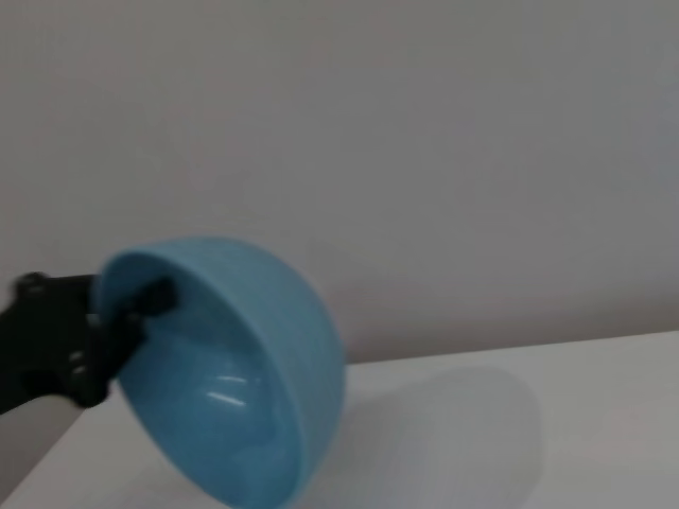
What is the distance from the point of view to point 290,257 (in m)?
0.584

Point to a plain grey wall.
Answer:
(424, 139)
